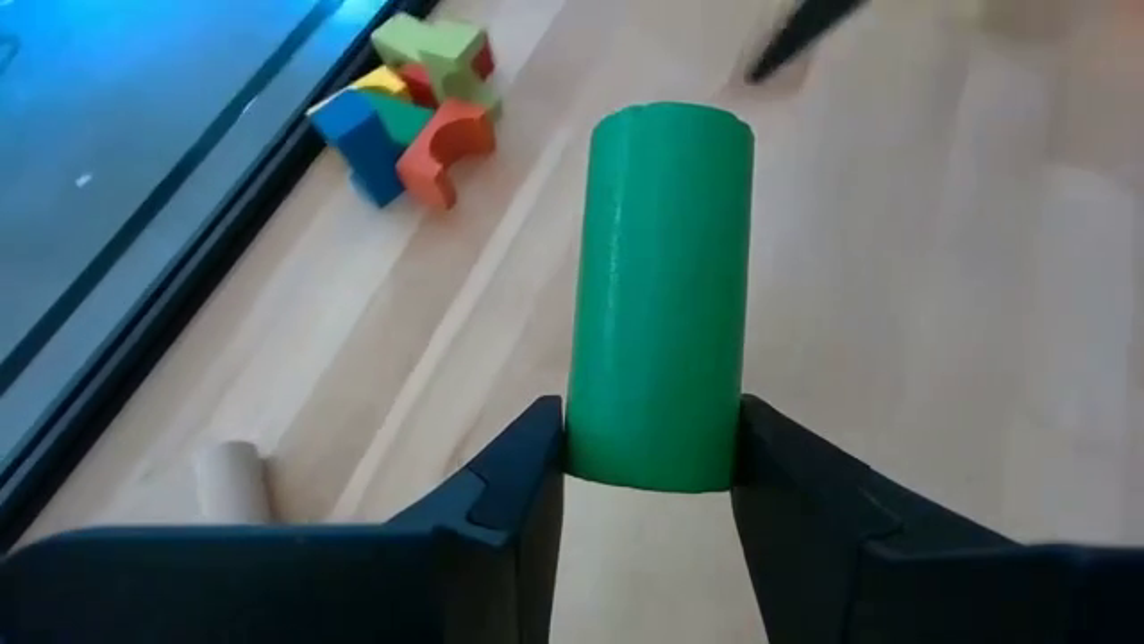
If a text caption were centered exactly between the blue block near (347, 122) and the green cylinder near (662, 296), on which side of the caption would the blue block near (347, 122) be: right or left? left
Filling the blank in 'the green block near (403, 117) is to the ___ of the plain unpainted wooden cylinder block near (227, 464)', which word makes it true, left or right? right
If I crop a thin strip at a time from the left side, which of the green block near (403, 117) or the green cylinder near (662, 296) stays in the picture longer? the green cylinder
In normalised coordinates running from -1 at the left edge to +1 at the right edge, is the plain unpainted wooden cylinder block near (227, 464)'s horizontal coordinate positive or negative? negative
